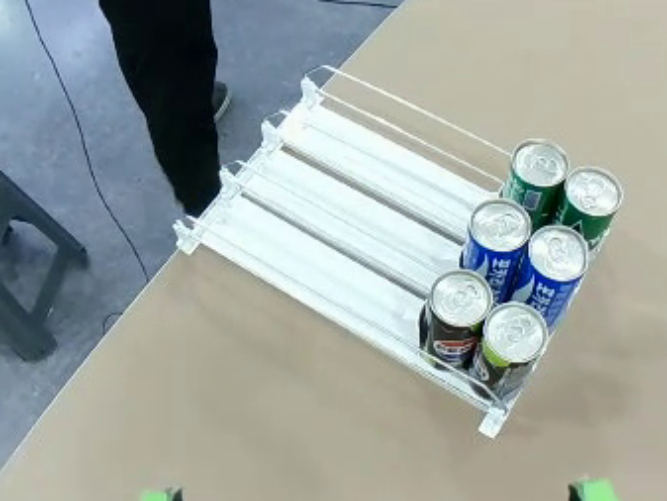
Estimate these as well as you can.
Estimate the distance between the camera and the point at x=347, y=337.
~686 mm
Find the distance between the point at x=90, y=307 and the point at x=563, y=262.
~1419 mm
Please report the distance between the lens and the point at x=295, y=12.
~2177 mm
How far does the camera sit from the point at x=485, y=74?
~831 mm
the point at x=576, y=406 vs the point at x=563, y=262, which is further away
the point at x=576, y=406
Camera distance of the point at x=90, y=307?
~1719 mm
